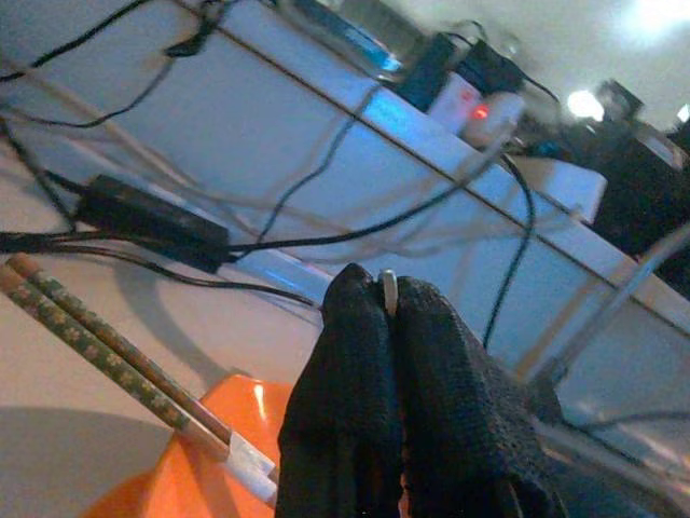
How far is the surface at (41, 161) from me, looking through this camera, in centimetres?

40.2 centimetres

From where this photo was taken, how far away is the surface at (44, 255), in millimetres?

314 millimetres

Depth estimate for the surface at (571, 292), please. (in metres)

0.534 metres

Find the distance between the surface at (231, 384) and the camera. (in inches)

7.7 inches

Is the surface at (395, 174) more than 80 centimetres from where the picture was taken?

no

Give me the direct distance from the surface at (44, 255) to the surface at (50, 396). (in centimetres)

14.3 centimetres

